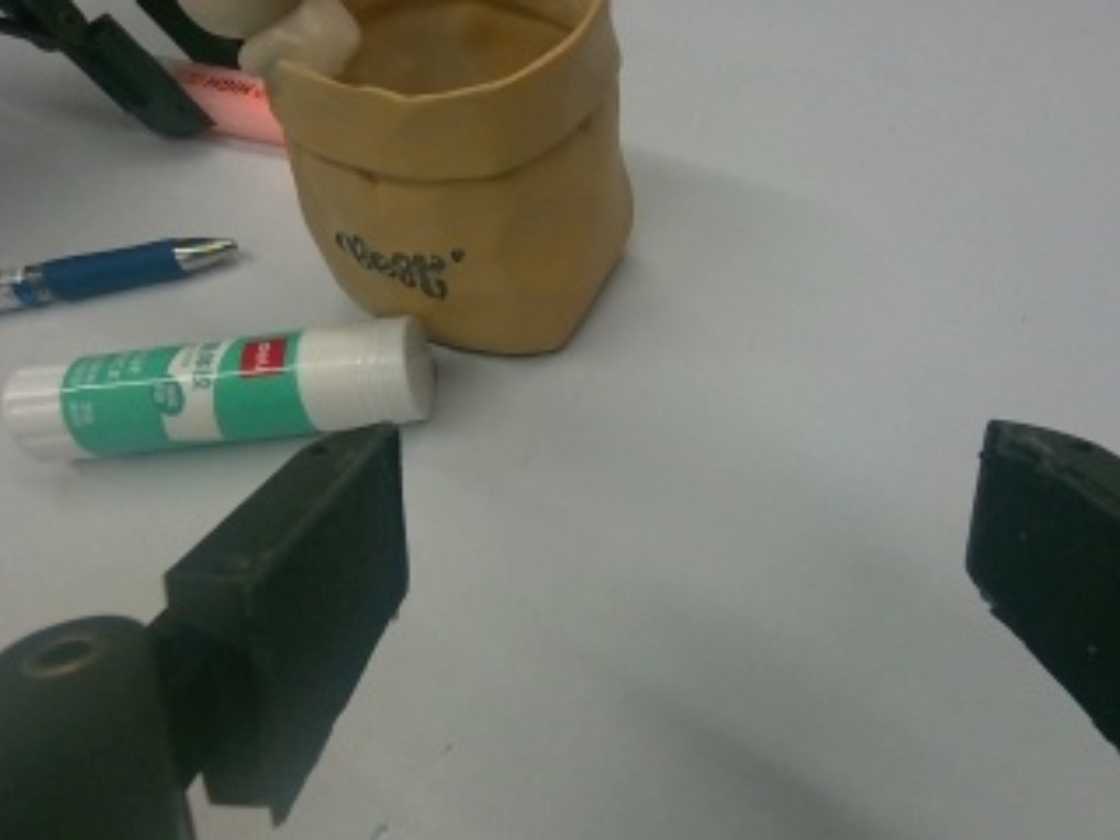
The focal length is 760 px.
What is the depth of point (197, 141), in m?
0.27
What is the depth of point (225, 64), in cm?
27.5
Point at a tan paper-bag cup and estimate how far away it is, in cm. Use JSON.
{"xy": [456, 162], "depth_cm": 14.8}
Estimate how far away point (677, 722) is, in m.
0.14
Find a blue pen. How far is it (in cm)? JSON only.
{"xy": [85, 274], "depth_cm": 22.1}
